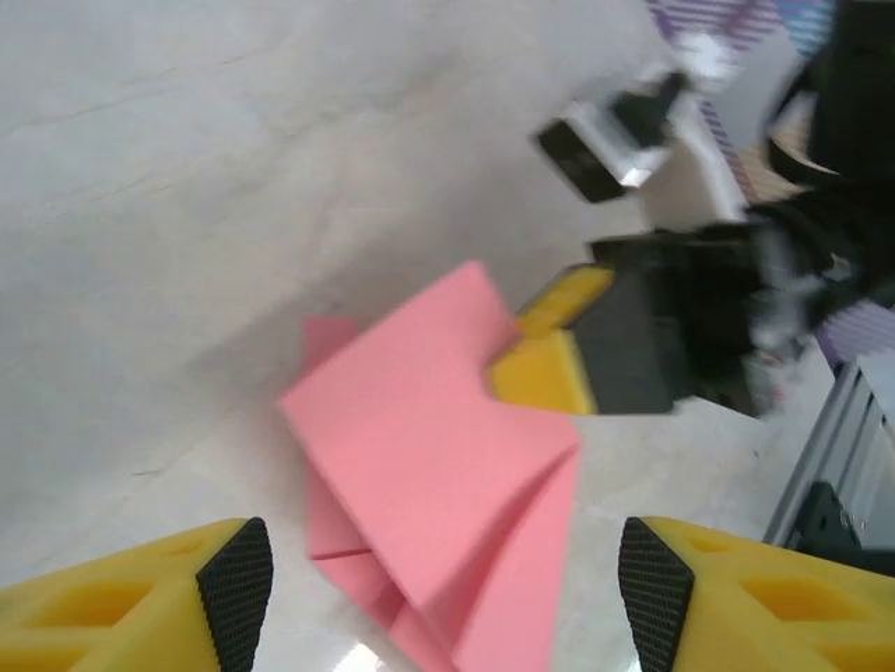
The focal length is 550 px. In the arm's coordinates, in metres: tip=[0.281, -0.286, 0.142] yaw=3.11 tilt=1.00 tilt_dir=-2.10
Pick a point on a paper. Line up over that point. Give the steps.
Paper: at (442, 483)
Spot straight below the gripper: (223, 551)
Error right in the image ≈ 0.066 m
Error up in the image ≈ 0.024 m
Image right, in the arm's axes = (cos(yaw), sin(yaw)) = (cos(3.11), sin(3.11)) = (-1.000, 0.032)
Image up, in the arm's axes = (-sin(yaw), cos(yaw)) = (-0.032, -1.000)
Move = error right × image right + error up × image up = 0.066 × (-1.000, 0.032) + 0.024 × (-0.032, -1.000) = (-0.067, -0.022) m
New position = tip + move = (0.281, -0.286) + (-0.067, -0.022) = (0.214, -0.308) m
Distance to move = √((-0.067)² + (-0.022)²) = 0.071 m
Lined up before moving (within 0.02 m)? 0.071 ≥ 0.02, so no
